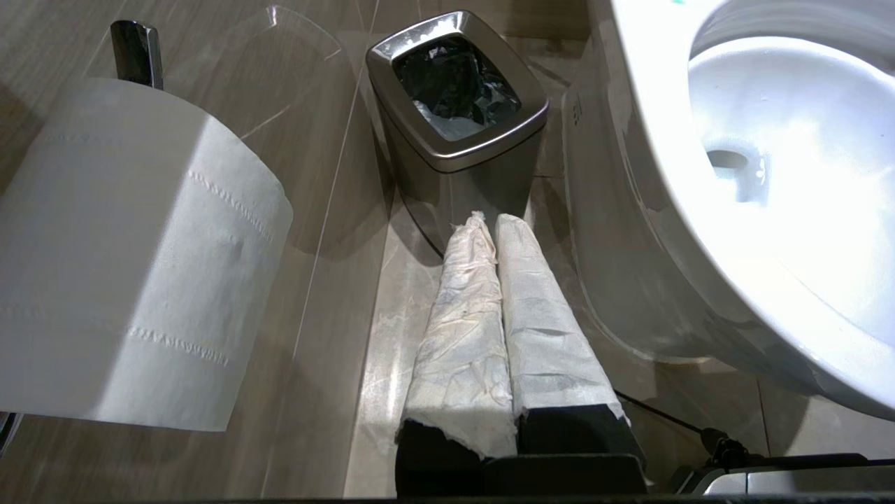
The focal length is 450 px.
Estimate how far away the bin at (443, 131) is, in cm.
59.6
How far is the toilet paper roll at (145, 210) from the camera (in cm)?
13.4
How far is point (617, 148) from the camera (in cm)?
43.3
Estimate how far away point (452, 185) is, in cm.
58.5
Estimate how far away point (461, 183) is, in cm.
58.4
